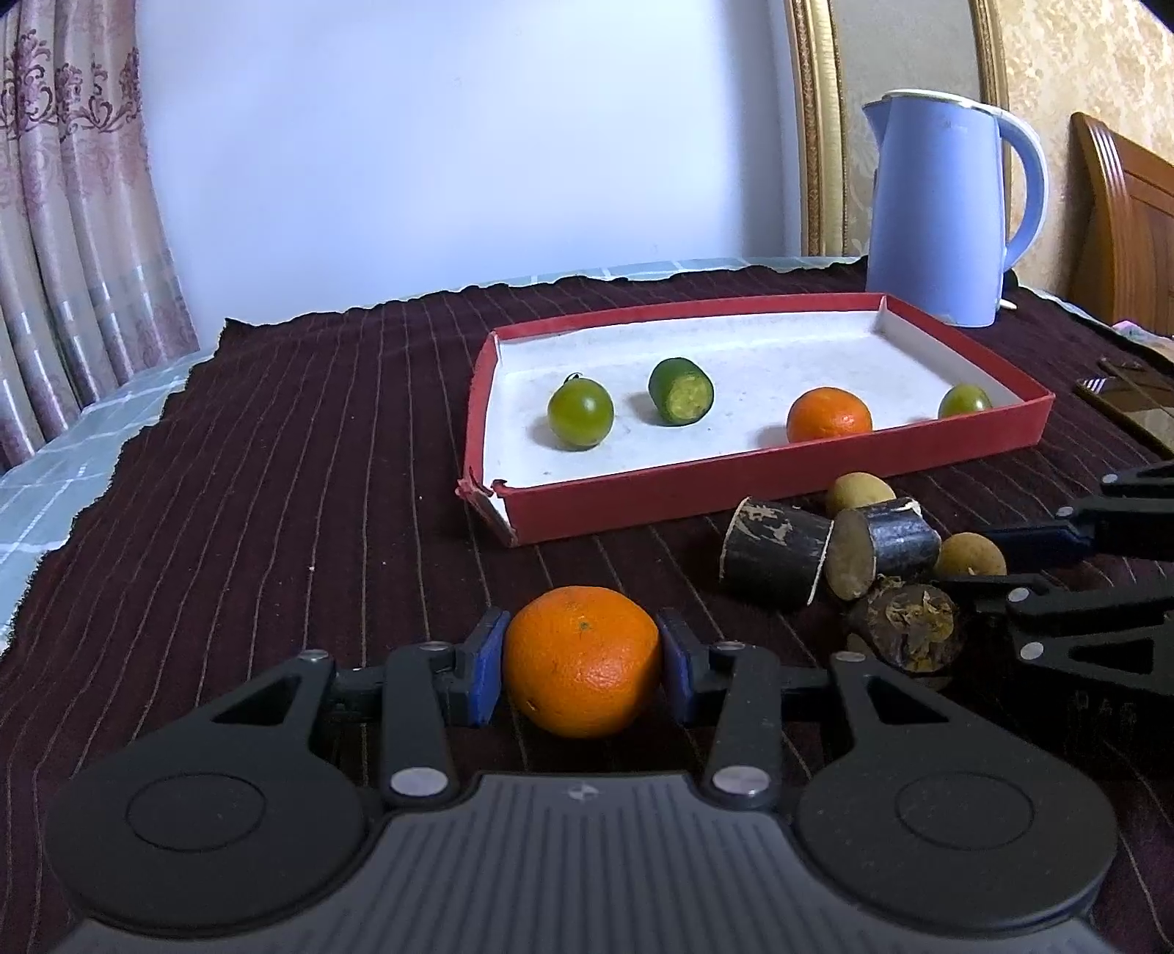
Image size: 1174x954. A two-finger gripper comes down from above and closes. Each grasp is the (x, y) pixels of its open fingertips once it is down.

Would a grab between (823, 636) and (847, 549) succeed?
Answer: No

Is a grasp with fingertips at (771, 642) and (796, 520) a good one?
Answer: Yes

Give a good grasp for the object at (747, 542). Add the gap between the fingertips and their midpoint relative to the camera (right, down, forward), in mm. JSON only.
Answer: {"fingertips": [[693, 572], [836, 611]], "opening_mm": 54, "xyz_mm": [63, 36, 183]}

